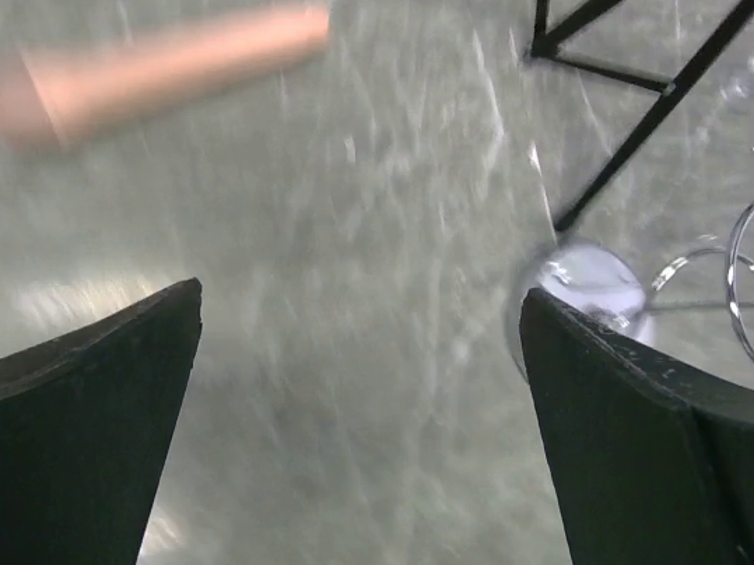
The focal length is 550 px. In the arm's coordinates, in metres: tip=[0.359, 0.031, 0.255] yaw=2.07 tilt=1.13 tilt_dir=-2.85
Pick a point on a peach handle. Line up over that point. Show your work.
Peach handle: pixel (39, 97)
Spot straight below the gripper: (229, 327)
Offset right in the image ≈ -0.122 m
Offset up in the image ≈ 0.126 m
Image right, in the arm's axes = (cos(yaw), sin(yaw)) = (cos(2.07), sin(2.07)) = (-0.479, 0.878)
Image up, in the arm's axes = (-sin(yaw), cos(yaw)) = (-0.878, -0.479)
Move = offset right × image right + offset up × image up = -0.122 × (-0.479, 0.878) + 0.126 × (-0.878, -0.479) = (-0.052, -0.167) m
New position = tip + move = (0.359, 0.031) + (-0.052, -0.167) = (0.307, -0.136) m
Distance to move = √((-0.052)² + (-0.167)²) = 0.175 m
Lined up before the move (within 0.02 m)? 0.175 ≥ 0.02, so no
